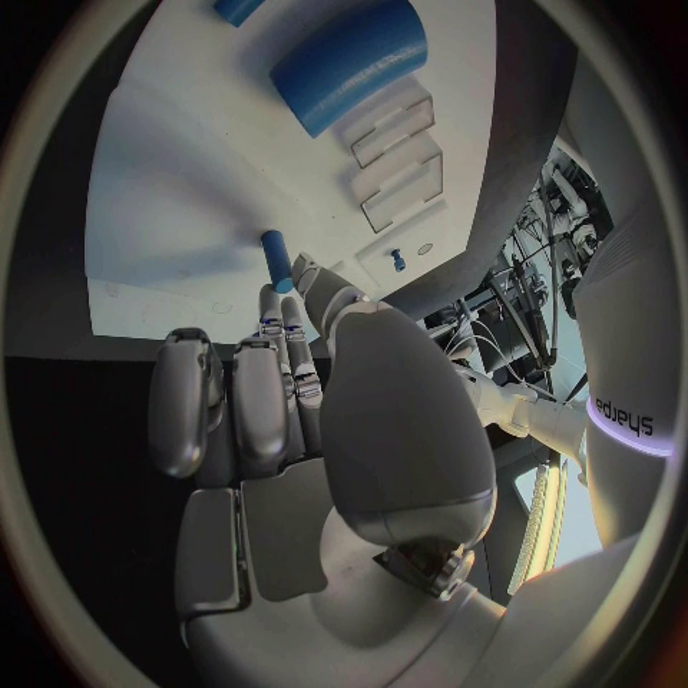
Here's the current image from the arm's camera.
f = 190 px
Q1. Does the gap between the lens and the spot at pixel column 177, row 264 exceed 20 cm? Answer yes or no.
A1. no

